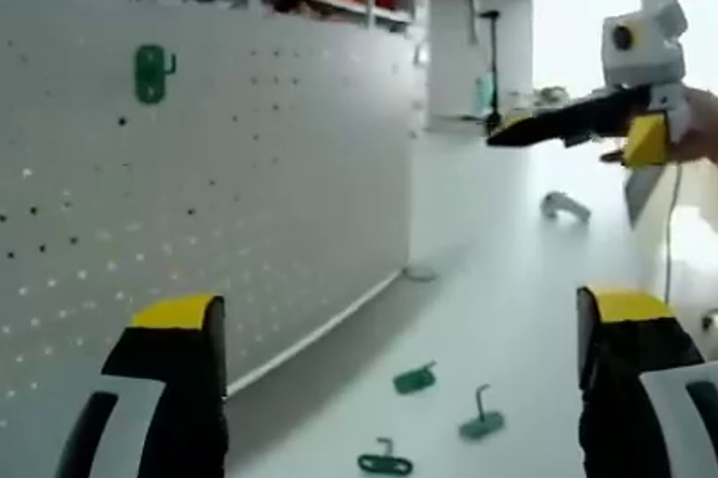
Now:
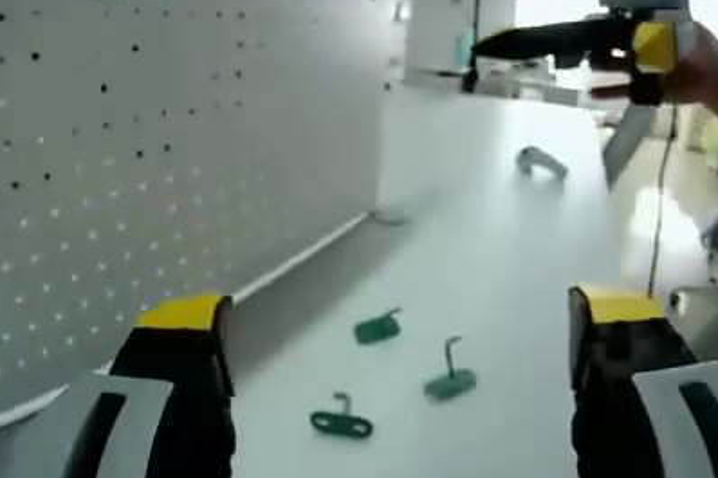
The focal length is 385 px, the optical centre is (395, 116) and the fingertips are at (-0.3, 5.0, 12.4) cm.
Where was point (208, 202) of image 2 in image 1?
[240, 267]
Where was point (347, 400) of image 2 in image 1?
[389, 443]
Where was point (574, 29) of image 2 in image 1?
[581, 111]
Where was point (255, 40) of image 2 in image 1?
[287, 125]
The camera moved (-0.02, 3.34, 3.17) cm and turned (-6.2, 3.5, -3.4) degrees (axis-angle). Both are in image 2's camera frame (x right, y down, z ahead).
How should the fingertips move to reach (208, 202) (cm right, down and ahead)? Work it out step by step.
In image 1: (240, 267)
Lens distortion: too large to triangulate
Depth ~ 30.1 cm
Right of the camera ~ -16.3 cm
Down from the camera ~ 7.5 cm
Offset = (right, down, depth) - fingertips = (-16.3, 7.5, 30.1) - (-0.3, 5.0, 12.4) = (-16.0, 2.5, 17.7) cm
Would closing now pinch that exact spot? no
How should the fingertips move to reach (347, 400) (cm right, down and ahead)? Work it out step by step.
In image 1: (389, 443)
Lens distortion: too large to triangulate
Depth ~ 23.6 cm
Right of the camera ~ -3.7 cm
Down from the camera ~ 21.9 cm
Offset = (right, down, depth) - fingertips = (-3.7, 21.9, 23.6) - (-0.3, 5.0, 12.4) = (-3.4, 16.9, 11.2) cm
Would closing now pinch that exact spot? no
